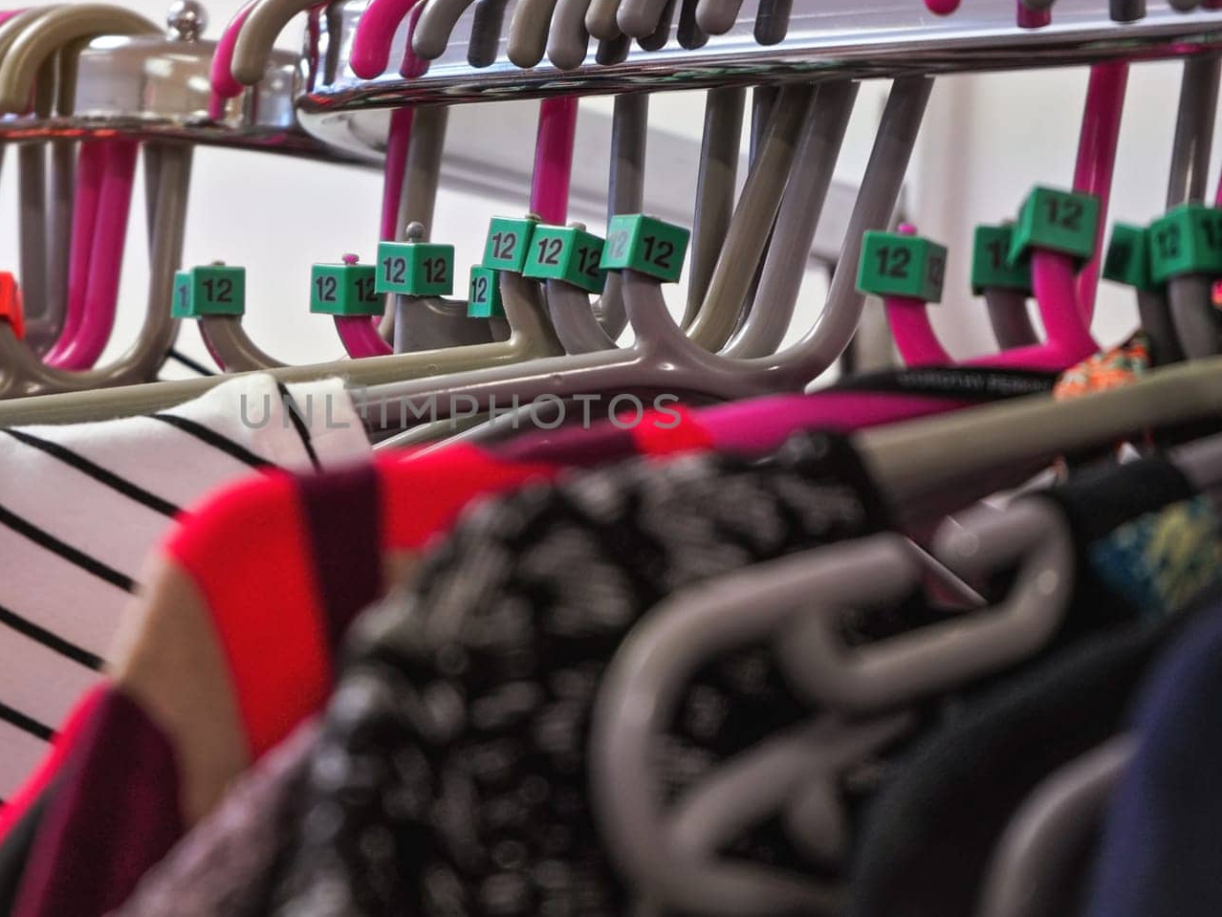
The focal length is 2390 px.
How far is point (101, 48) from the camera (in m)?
0.70
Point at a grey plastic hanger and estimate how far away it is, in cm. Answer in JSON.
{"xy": [347, 370], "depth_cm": 55.0}
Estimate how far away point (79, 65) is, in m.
0.70
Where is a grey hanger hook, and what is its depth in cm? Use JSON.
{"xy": [622, 137], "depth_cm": 61.0}
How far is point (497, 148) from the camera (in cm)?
70.7
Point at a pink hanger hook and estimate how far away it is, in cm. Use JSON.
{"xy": [102, 258], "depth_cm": 75.2}
